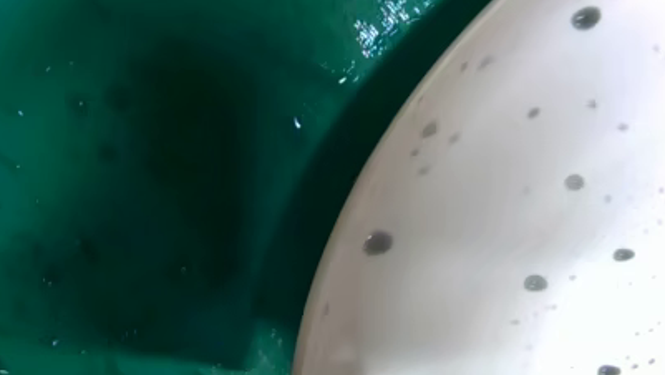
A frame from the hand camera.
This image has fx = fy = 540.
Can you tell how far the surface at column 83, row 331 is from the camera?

That's 10.0 cm.

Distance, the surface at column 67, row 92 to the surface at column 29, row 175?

Around 1.6 cm.

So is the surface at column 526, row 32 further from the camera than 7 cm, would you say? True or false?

true

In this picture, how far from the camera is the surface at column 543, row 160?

Looks like 9.8 cm.

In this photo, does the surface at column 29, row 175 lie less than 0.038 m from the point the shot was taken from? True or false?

false

